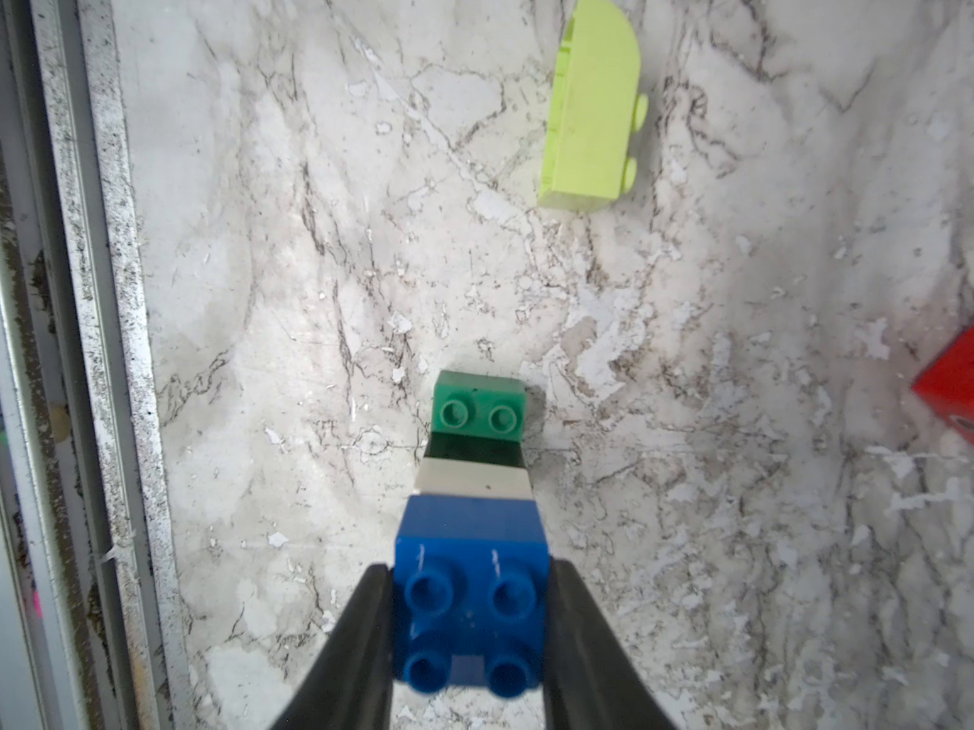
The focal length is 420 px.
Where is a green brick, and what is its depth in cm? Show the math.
Pixel: (477, 404)
Edges: (433, 400), (525, 411)
Span in the image = √((525 - 433)² + (411 - 400)²) = 93 px
True span ≈ 3.0 cm
Depth = focal length · true span / span in the image = 420 · 3.0 / 93 = 13.5 cm
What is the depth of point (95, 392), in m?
0.190
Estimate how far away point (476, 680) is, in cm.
7.4
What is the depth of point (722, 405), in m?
0.159
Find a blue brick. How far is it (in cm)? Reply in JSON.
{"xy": [474, 558], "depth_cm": 7.7}
